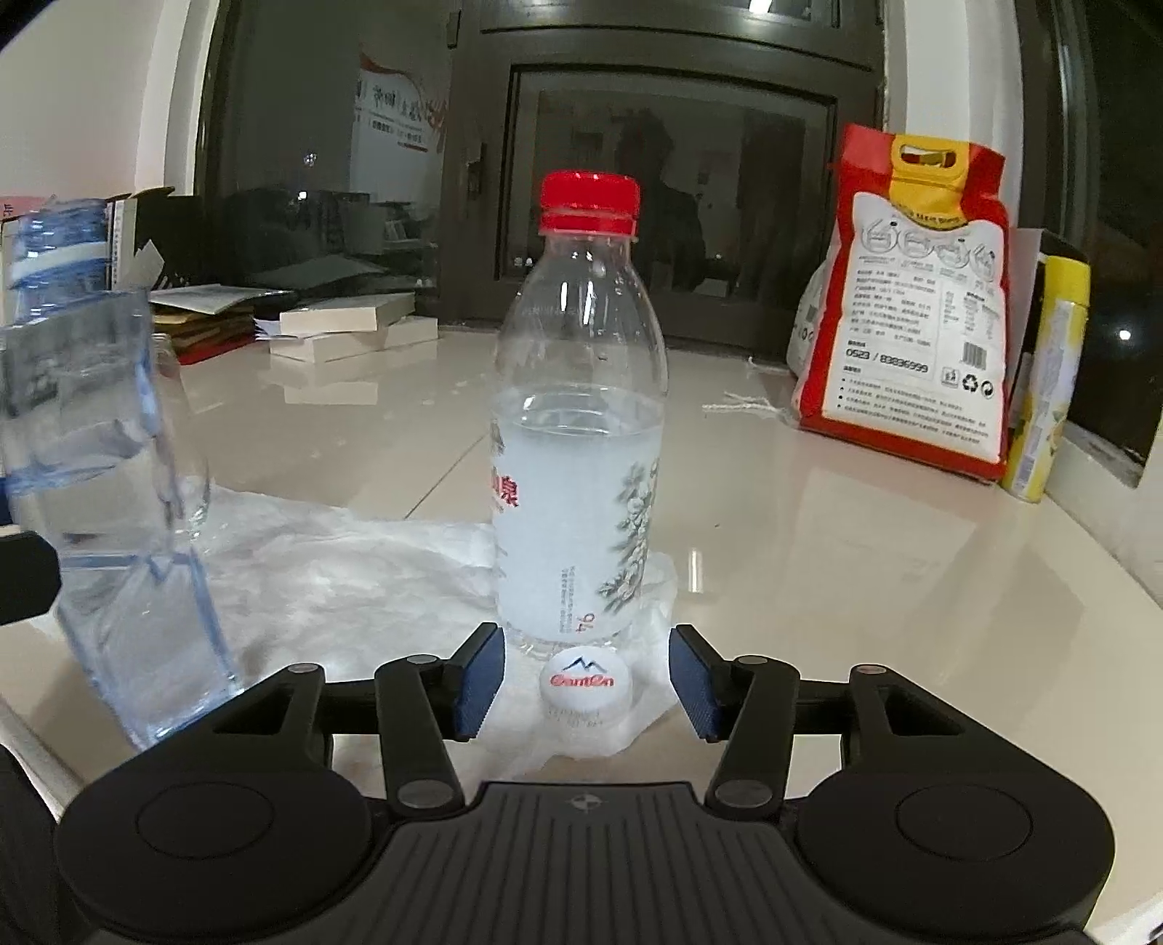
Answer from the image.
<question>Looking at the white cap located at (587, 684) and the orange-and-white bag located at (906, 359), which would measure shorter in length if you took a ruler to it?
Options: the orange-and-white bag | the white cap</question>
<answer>the white cap</answer>
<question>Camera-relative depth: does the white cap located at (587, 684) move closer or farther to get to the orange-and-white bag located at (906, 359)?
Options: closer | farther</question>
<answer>farther</answer>
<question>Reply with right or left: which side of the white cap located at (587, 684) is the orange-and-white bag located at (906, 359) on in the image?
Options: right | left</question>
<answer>right</answer>
